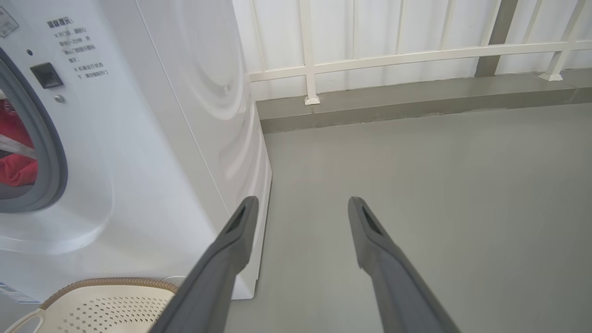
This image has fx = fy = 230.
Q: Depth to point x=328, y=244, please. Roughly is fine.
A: Approximately 53 centimeters.
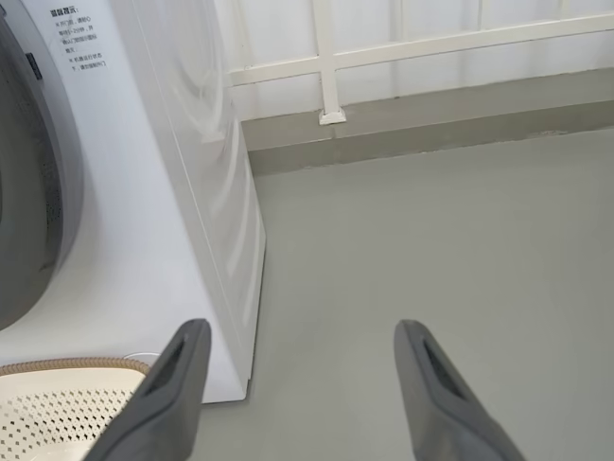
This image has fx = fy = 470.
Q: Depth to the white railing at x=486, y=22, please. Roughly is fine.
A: Approximately 117 centimeters.
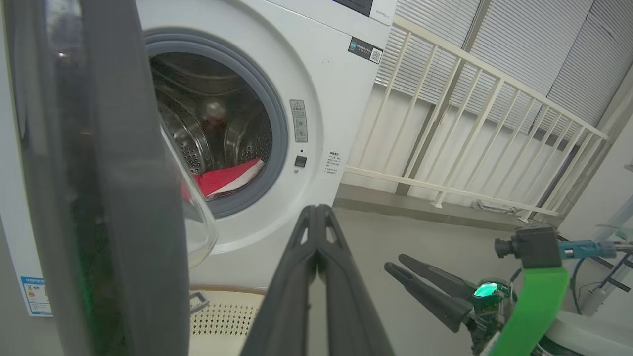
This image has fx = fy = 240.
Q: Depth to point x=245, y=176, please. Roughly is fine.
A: Approximately 54 centimeters.
